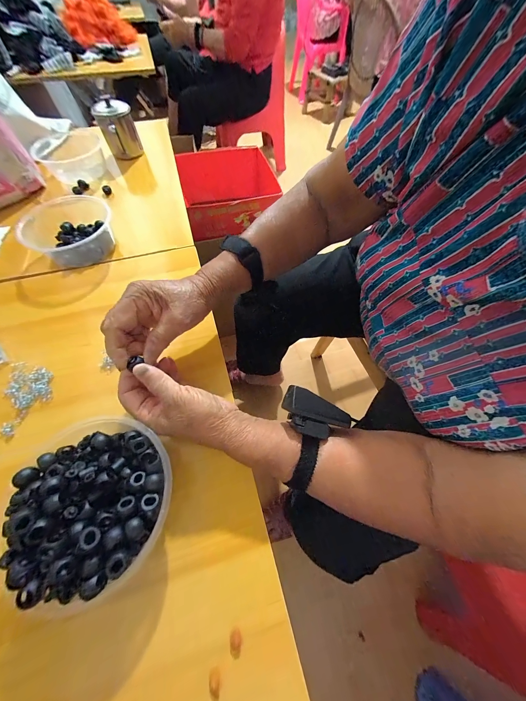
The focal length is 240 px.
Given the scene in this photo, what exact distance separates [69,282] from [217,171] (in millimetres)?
862

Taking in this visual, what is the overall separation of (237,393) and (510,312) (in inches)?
28.57

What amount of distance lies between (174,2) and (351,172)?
2.450 meters

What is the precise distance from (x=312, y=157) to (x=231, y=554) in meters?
2.163

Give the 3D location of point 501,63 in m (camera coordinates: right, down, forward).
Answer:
(0.127, -0.153, 0.125)

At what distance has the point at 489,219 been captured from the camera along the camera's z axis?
0.493ft

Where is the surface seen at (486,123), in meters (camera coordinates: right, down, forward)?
(0.129, -0.131, 0.136)

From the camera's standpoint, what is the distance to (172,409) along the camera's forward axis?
0.225m

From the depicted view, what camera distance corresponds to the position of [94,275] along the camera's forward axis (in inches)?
15.92

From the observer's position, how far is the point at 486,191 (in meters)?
0.154

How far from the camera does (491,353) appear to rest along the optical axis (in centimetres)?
17.3

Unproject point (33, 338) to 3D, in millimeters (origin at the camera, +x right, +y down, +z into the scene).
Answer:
(-337, -18, 346)

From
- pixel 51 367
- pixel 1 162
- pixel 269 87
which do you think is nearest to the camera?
pixel 51 367

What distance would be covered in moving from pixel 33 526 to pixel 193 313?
0.717ft

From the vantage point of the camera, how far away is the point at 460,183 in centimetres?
16.3

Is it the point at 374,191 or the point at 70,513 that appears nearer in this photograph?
the point at 70,513

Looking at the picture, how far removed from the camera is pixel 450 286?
181 mm

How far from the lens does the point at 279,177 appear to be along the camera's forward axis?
58.66 inches

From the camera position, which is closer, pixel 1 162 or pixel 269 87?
pixel 1 162

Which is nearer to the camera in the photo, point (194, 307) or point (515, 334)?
point (515, 334)

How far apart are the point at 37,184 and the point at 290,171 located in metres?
1.456

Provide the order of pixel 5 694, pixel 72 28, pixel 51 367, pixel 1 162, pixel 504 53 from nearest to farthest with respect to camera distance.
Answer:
pixel 504 53 < pixel 5 694 < pixel 51 367 < pixel 1 162 < pixel 72 28

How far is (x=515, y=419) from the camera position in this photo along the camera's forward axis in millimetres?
158
